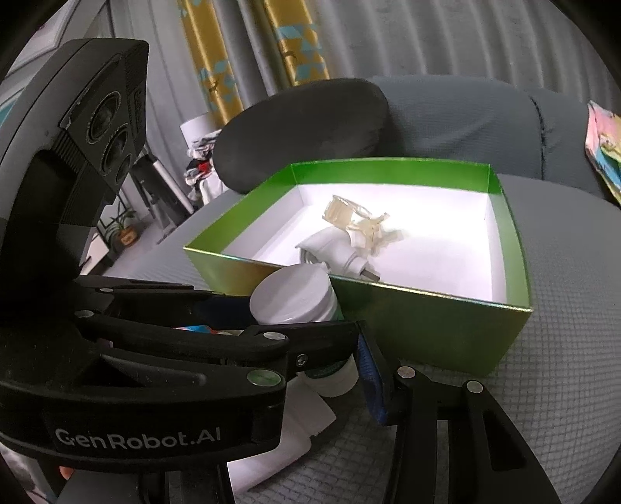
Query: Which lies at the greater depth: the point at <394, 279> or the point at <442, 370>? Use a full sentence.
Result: Of the point at <394, 279> and the point at <442, 370>, the one with the larger depth is the point at <394, 279>.
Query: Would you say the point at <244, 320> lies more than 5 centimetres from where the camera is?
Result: Yes
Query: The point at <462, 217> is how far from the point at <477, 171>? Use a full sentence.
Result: The vector from the point at <477, 171> to the point at <462, 217> has a length of 5.9 centimetres.
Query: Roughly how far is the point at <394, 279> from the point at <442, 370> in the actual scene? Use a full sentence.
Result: Taking depth into account, the point at <394, 279> and the point at <442, 370> are 9.2 centimetres apart.
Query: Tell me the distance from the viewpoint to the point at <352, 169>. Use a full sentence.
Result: In camera coordinates, the point at <352, 169> has a depth of 27.5 centimetres.
